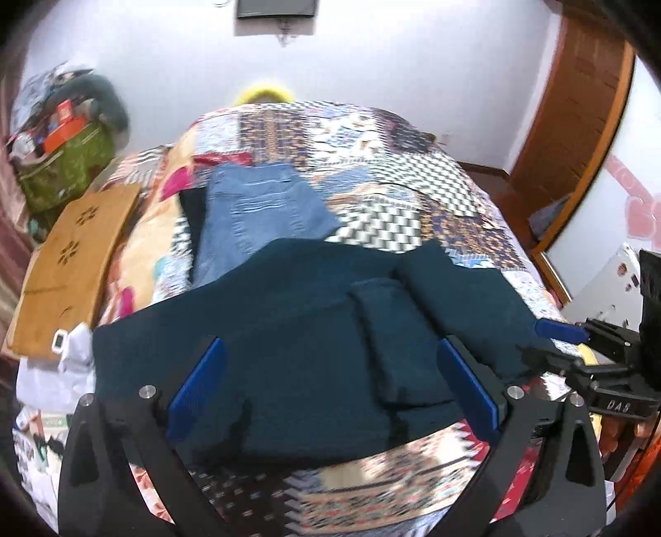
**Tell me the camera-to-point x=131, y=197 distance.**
about 0.50 m

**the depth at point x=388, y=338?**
about 0.22 m

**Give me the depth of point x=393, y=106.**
about 1.37 m

